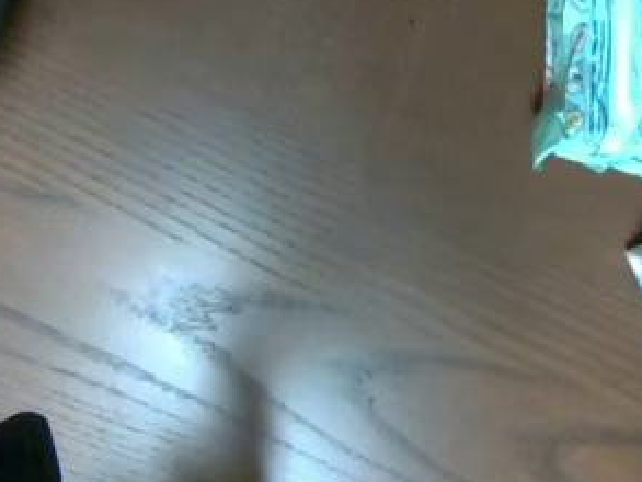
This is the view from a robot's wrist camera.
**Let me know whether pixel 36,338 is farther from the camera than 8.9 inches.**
yes

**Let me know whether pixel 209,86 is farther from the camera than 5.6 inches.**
yes

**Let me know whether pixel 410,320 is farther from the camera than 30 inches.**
no

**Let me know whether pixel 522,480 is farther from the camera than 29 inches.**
no

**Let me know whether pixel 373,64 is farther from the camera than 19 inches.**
no

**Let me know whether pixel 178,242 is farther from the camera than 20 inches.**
no

